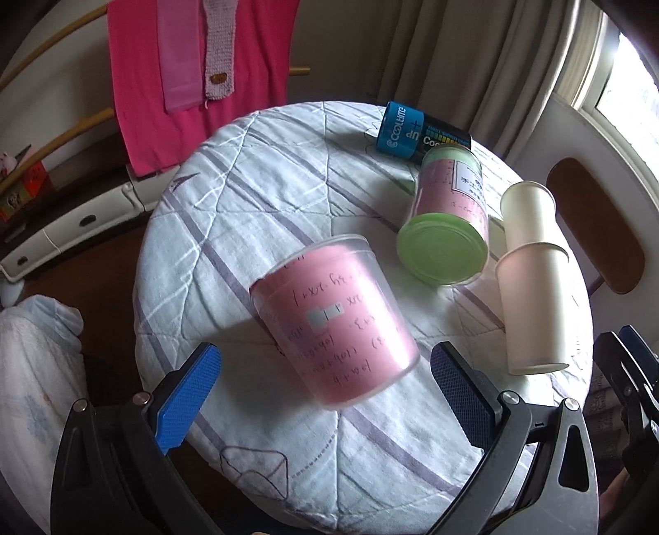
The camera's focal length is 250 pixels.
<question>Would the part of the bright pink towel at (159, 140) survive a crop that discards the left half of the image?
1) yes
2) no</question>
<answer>2</answer>
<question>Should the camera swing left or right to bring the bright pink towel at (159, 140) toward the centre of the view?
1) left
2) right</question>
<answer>1</answer>
